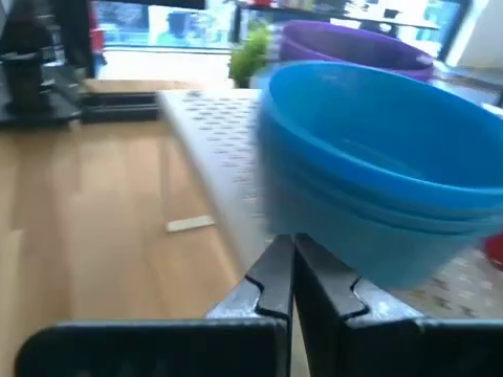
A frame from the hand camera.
[INFO] EE vertical move in image to aim at the blue bowl located at x=388, y=132: up
[INFO] the purple bowl located at x=313, y=41 L-R distance from jaws: 3.0 centimetres right
[INFO] TCP to the purple bowl located at x=313, y=41 along tool axis: 20.5 centimetres
[INFO] left or right from the fingertips to the blue bowl located at x=388, y=132: right
[INFO] approach-axis distance from the jaw tips to the blue bowl located at x=388, y=132: 10.2 centimetres
